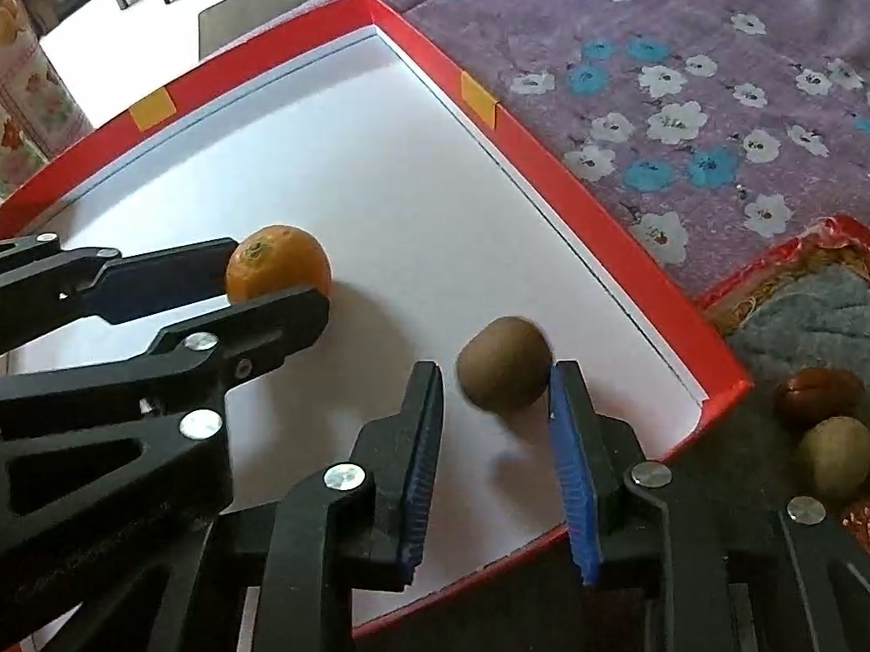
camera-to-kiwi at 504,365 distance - 12 cm
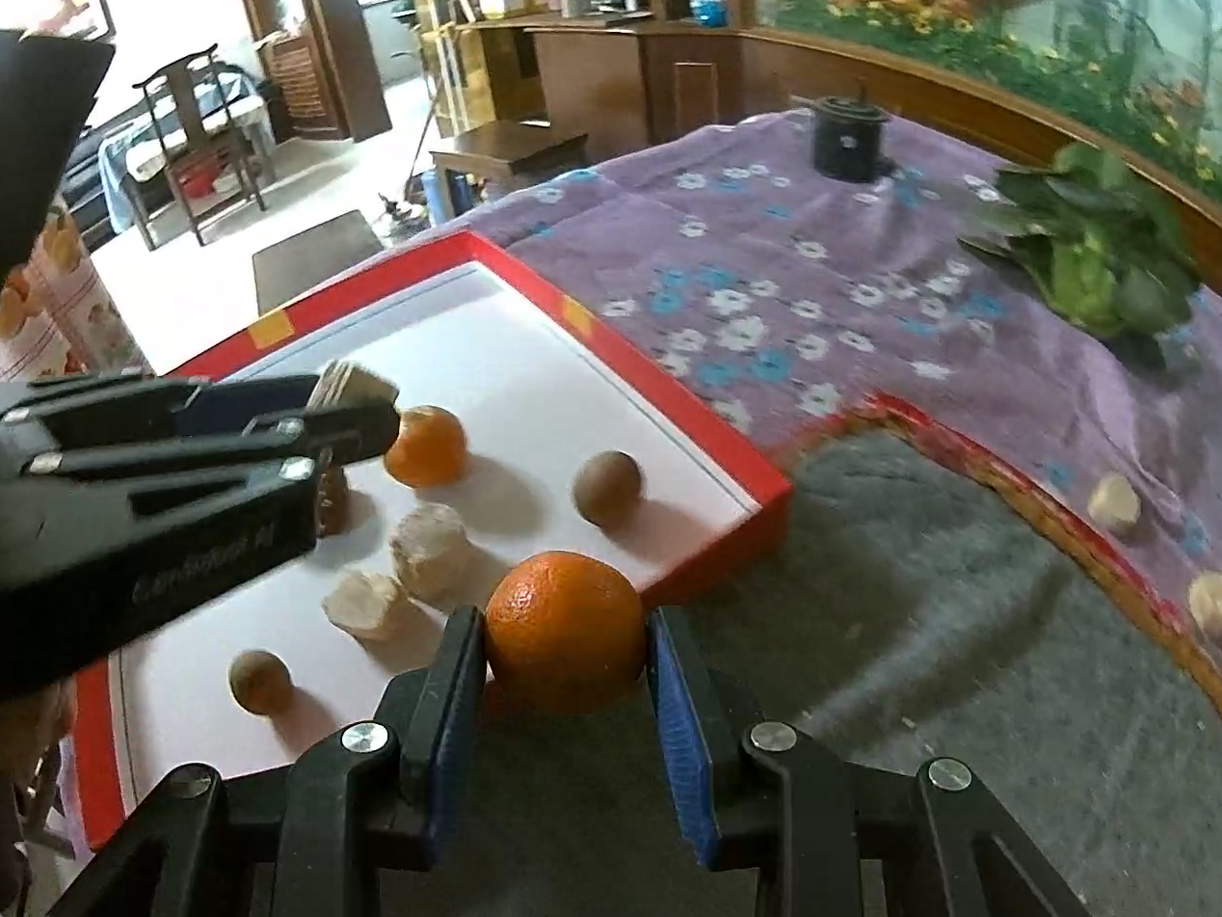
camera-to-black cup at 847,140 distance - 38 cm
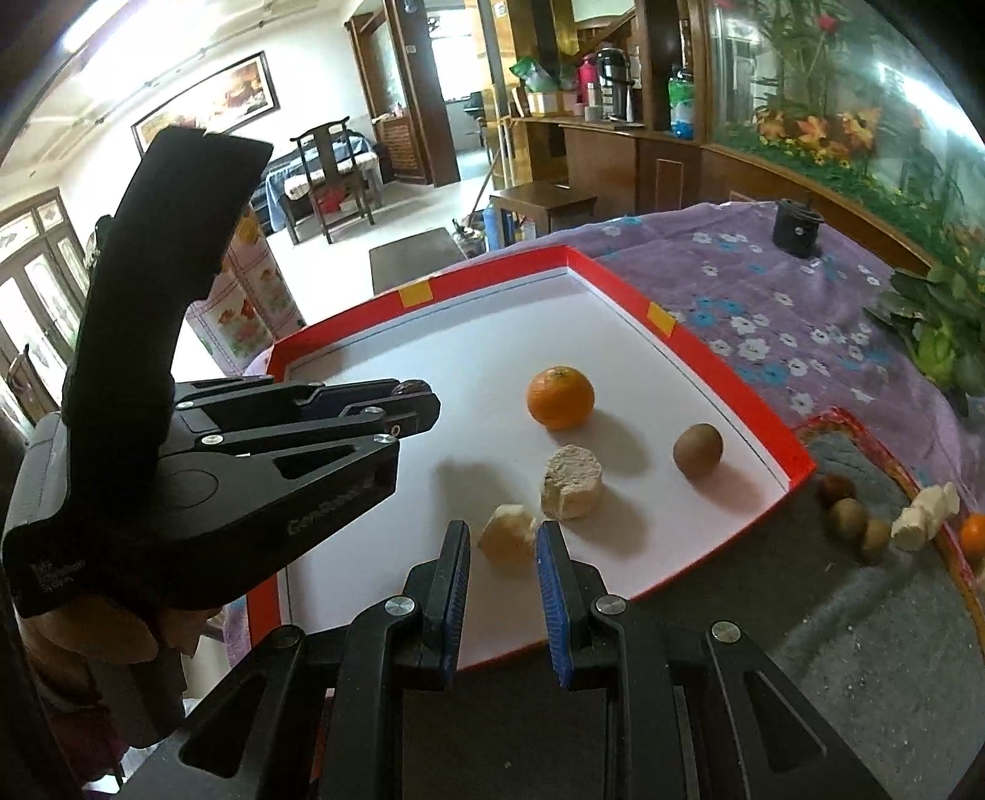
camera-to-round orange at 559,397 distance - 18 cm
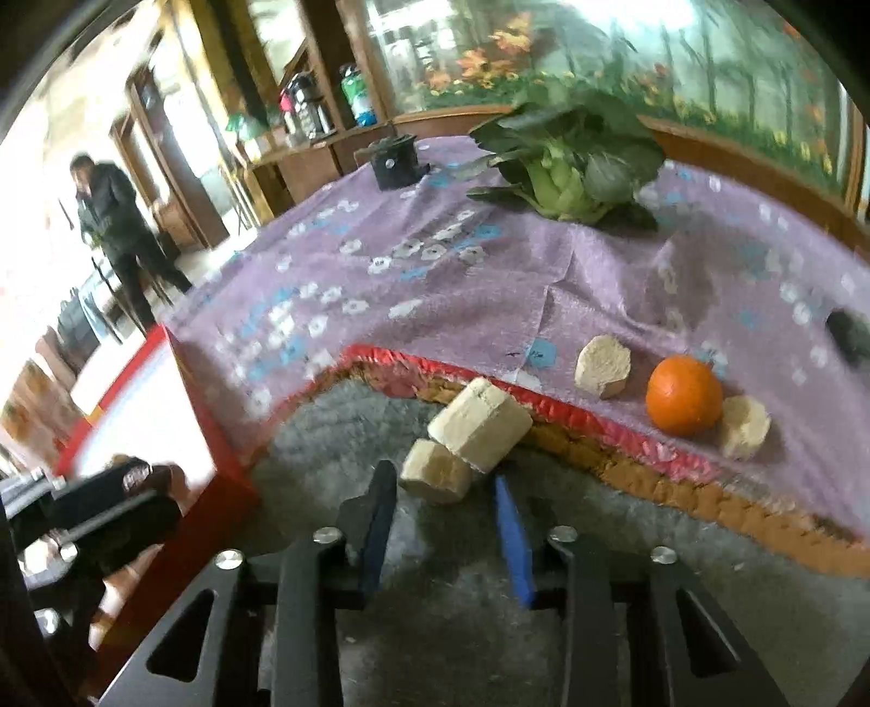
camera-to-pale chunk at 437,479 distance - 11 cm
